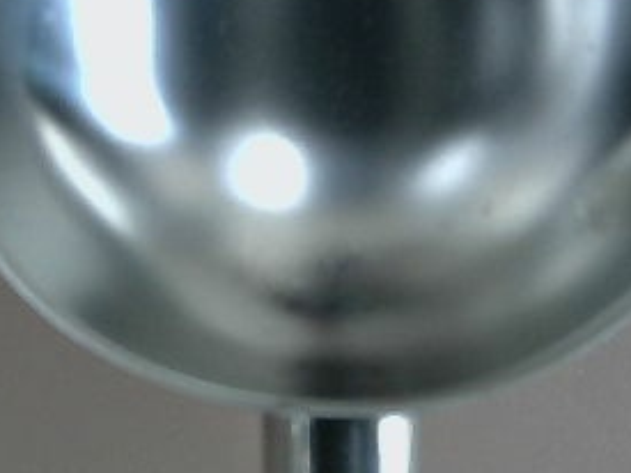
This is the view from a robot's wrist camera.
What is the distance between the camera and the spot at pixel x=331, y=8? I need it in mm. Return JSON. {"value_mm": 140}
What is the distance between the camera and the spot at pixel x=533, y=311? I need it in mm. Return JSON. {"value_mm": 136}
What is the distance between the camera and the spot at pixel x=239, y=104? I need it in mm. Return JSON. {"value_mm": 138}
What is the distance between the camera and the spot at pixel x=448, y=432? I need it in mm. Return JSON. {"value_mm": 344}
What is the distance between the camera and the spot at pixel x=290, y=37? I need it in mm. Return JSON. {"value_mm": 139}
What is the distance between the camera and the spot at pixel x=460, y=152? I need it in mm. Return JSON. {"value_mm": 141}
